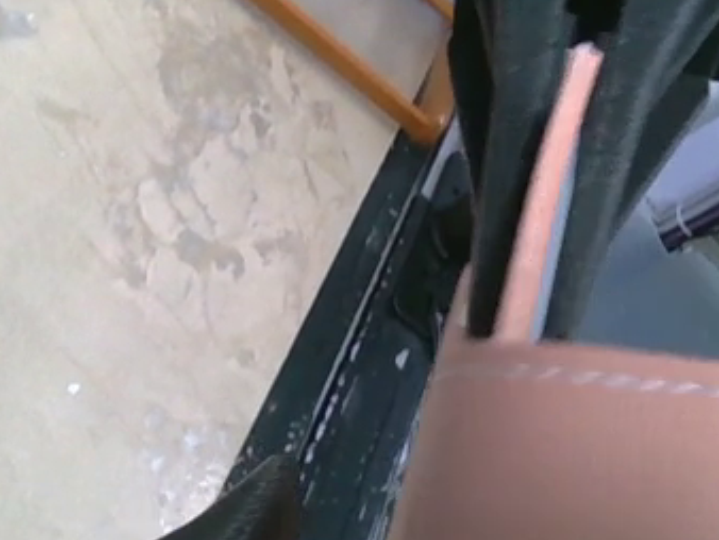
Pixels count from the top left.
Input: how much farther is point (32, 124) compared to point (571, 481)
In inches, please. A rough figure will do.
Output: 17
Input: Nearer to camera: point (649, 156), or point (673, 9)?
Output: point (673, 9)
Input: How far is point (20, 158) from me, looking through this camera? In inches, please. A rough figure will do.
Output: 19
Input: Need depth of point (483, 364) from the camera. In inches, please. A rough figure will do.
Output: 3
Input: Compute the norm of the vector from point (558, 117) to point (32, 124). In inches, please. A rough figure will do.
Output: 18
